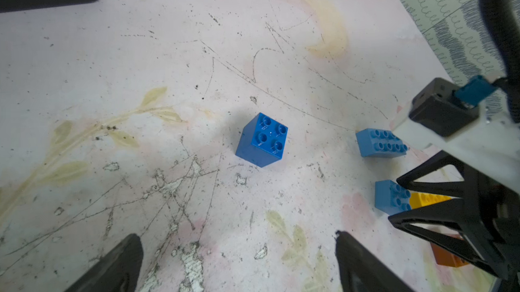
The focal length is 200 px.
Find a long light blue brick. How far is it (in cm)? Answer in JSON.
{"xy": [380, 143], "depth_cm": 25.9}
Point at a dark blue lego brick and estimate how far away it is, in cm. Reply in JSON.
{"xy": [262, 140], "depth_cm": 17.6}
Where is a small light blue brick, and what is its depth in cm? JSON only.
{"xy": [389, 197], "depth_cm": 24.0}
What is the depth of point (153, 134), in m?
0.182
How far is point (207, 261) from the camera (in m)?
0.166
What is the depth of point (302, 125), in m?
0.251
